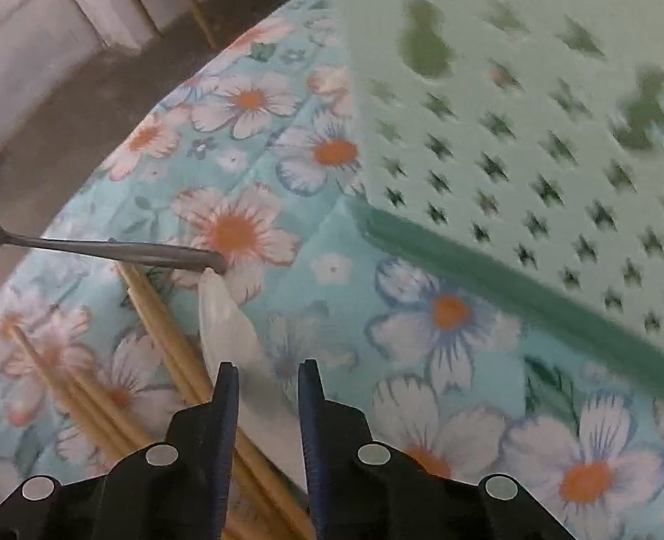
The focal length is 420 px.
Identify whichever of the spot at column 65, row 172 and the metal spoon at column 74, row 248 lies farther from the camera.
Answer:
the spot at column 65, row 172
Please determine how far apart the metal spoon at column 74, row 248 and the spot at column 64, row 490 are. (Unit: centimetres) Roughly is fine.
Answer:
14 cm
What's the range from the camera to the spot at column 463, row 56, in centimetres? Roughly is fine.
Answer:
10 cm
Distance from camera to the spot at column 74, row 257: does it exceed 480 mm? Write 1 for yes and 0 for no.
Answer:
0
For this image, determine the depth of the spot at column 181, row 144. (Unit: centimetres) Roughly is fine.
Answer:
23 cm
